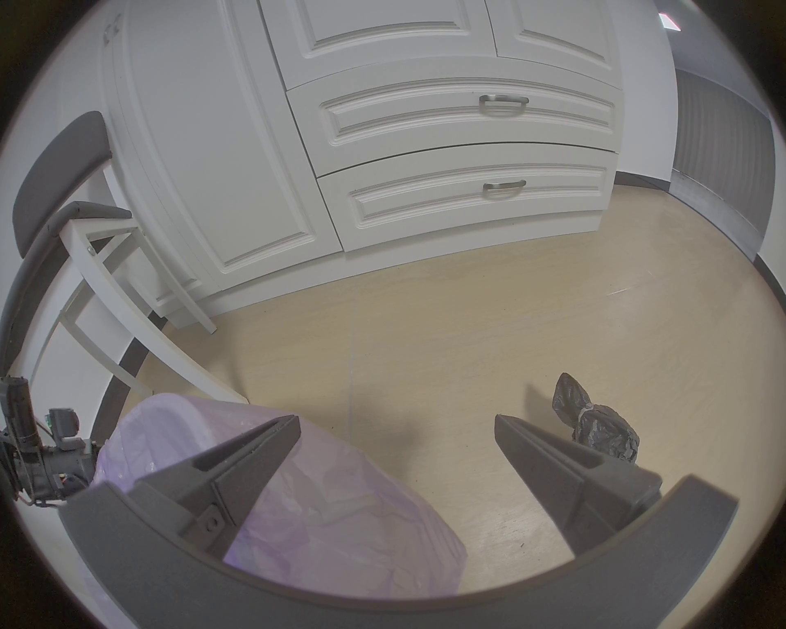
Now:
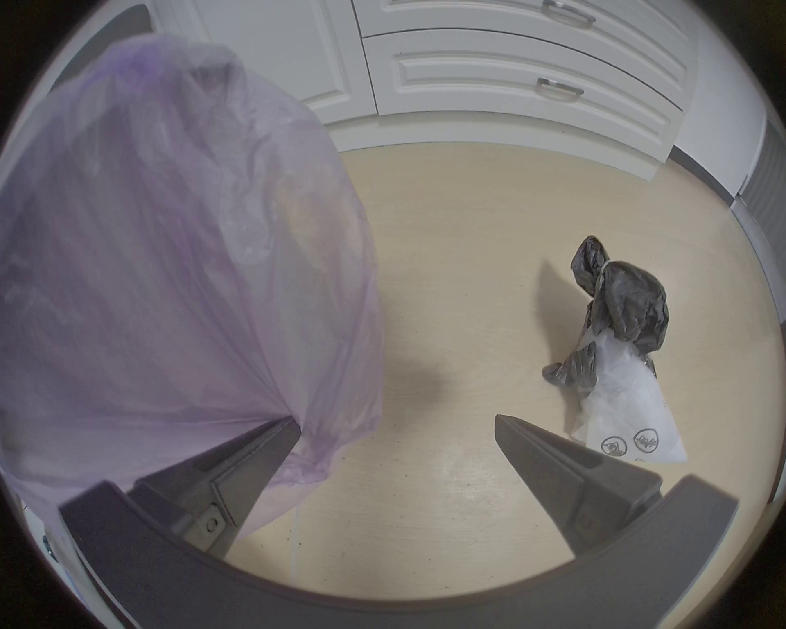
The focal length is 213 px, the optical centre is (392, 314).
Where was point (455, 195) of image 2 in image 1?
[433, 334]
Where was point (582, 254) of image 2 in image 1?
[561, 392]
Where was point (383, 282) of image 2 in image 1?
[391, 449]
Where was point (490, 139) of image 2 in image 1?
[449, 251]
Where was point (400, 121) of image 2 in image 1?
[365, 253]
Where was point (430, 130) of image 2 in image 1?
[393, 256]
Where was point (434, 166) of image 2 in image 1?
[407, 299]
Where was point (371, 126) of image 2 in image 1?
[339, 261]
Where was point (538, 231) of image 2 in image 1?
[516, 355]
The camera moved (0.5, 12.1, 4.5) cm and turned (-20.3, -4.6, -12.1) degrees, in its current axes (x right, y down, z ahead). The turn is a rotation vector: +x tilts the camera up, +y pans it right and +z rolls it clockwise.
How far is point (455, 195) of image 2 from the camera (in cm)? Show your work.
In image 1: (433, 334)
Lens distortion: too large to triangulate
Depth ≈ 32.2 cm
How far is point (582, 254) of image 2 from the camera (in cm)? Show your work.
In image 1: (561, 392)
Lens distortion: too large to triangulate
Depth ≈ 16.9 cm
